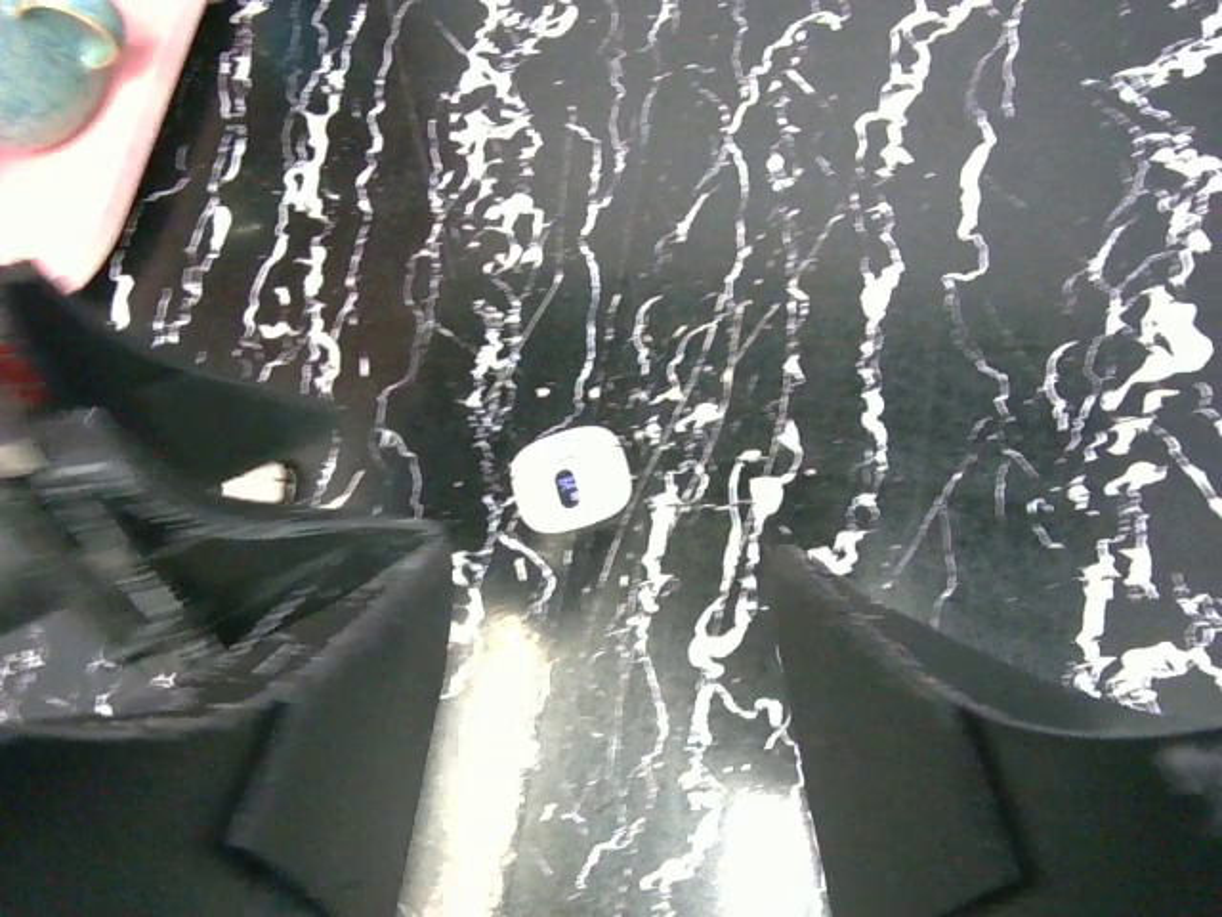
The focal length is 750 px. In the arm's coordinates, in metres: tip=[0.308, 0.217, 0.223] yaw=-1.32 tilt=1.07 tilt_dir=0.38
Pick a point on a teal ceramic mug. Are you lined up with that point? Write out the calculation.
Teal ceramic mug: pixel (62, 46)
Where the gripper would land if it went straight down: (719, 587)
Gap right in the image ≈ -0.322 m
Gap up in the image ≈ 0.280 m
Image right, in the arm's axes = (cos(yaw), sin(yaw)) = (cos(-1.32), sin(-1.32)) = (0.248, -0.969)
Image up, in the arm's axes = (-sin(yaw), cos(yaw)) = (0.969, 0.248)
Move = gap right × image right + gap up × image up = -0.322 × (0.248, -0.969) + 0.280 × (0.969, 0.248) = (0.191, 0.381) m
New position = tip + move = (0.308, 0.217) + (0.191, 0.381) = (0.499, 0.598) m
Length of the move = √(0.191² + 0.381²) = 0.426 m
Lined up (within 0.02 m)? 0.426 ≥ 0.02, so no
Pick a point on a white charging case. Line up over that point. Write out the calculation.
White charging case: pixel (569, 478)
Where the gripper would land if it went straight down: (719, 587)
Gap right in the image ≈ -0.064 m
Gap up in the image ≈ 0.051 m
Image right, in the arm's axes = (cos(yaw), sin(yaw)) = (cos(-1.32), sin(-1.32)) = (0.248, -0.969)
Image up, in the arm's axes = (-sin(yaw), cos(yaw)) = (0.969, 0.248)
Move = gap right × image right + gap up × image up = -0.064 × (0.248, -0.969) + 0.051 × (0.969, 0.248) = (0.034, 0.075) m
New position = tip + move = (0.308, 0.217) + (0.034, 0.075) = (0.342, 0.292) m
Length of the move = √(0.034² + 0.075²) = 0.082 m
Already lined up (within 0.02 m)? 0.082 ≥ 0.02, so no
